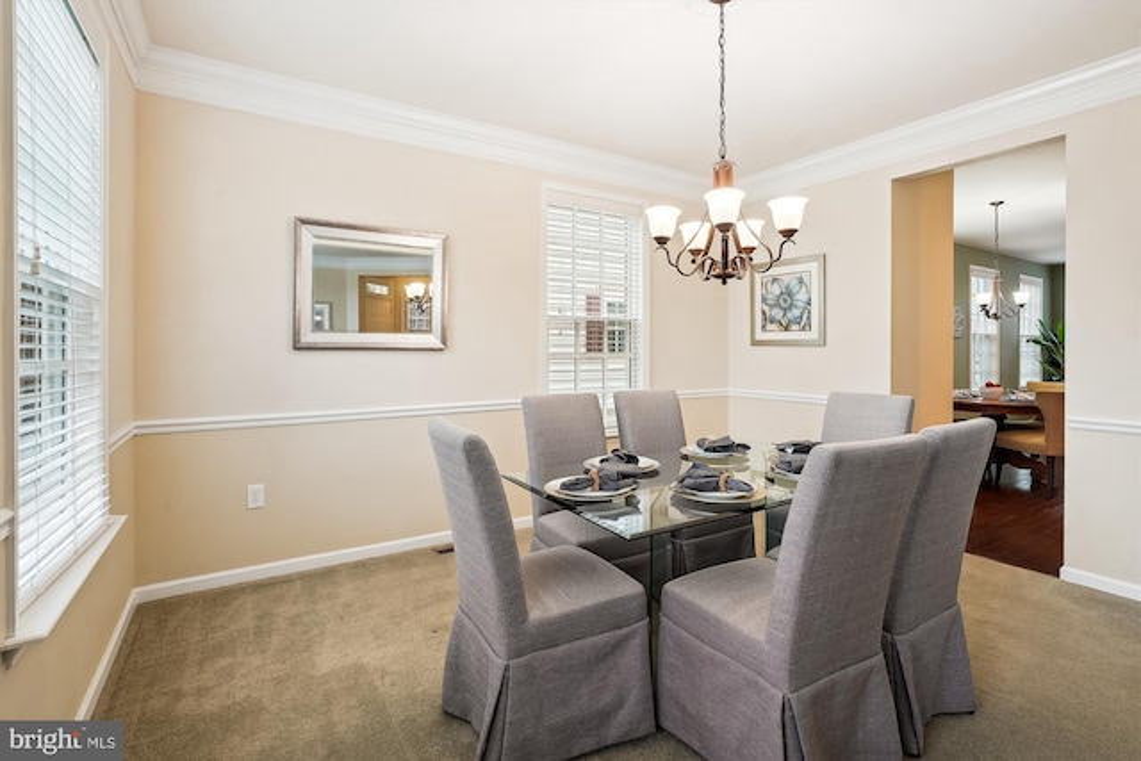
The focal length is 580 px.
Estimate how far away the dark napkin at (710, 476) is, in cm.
201.2
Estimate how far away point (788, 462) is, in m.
2.301
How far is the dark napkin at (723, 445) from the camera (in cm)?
278.9
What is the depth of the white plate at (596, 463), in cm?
245.9
